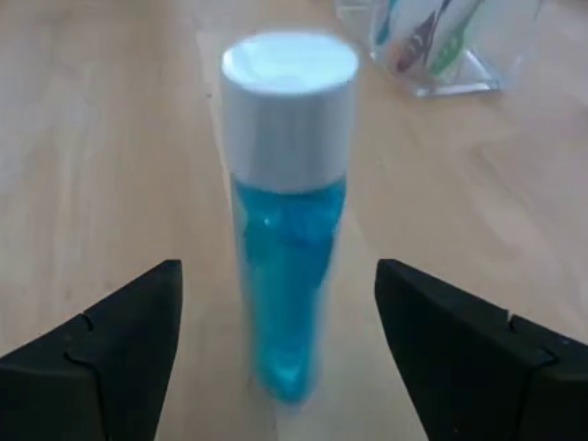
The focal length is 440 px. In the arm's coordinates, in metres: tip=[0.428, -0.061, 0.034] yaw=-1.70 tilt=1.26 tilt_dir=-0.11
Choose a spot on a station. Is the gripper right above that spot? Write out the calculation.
Station: at (448, 18)
Where the gripper would land: (278, 275)
Offset right in the picture ≈ 0.092 m
Offset up in the picture ≈ 0.146 m
Picture right, in the arm's axes = (cos(yaw), sin(yaw)) = (cos(-1.70), sin(-1.70)) = (-0.129, -0.992)
Picture up, in the arm's axes = (-sin(yaw), cos(yaw)) = (0.992, -0.129)
Move = offset right * picture right + offset up * picture up = 0.092 * (-0.129, -0.992) + 0.146 * (0.992, -0.129) = (0.133, -0.110) m
Target = tip + move = (0.428, -0.061) + (0.133, -0.110) = (0.561, -0.171) m
Length of the move = sqrt(0.133^2 + (-0.110)^2) = 0.173 m
Lined up (within 0.02 m)? 0.173 >= 0.02, so no
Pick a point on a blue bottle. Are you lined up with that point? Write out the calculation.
Blue bottle: at (285, 213)
Where the gripper would land: (278, 275)
Offset right in the picture ≈ 0.000 m
Offset up in the picture ≈ -0.015 m (measured parallel to the ground, though from here the point appears above the landing spot)
Picture right, in the arm's axes = (cos(yaw), sin(yaw)) = (cos(-1.70), sin(-1.70)) = (-0.129, -0.992)
Picture up, in the arm's axes = (-sin(yaw), cos(yaw)) = (0.992, -0.129)
Move = offset right * picture right + offset up * picture up = 0.000 * (-0.129, -0.992) + (-0.015) * (0.992, -0.129) = (-0.015, 0.002) m
Target = tip + move = (0.428, -0.061) + (-0.015, 0.002) = (0.413, -0.059) m
Length of the move = sqrt((-0.015)^2 + 0.002^2) = 0.015 m
Lined up (within 0.02 m)? 0.015 < 0.02, so yes
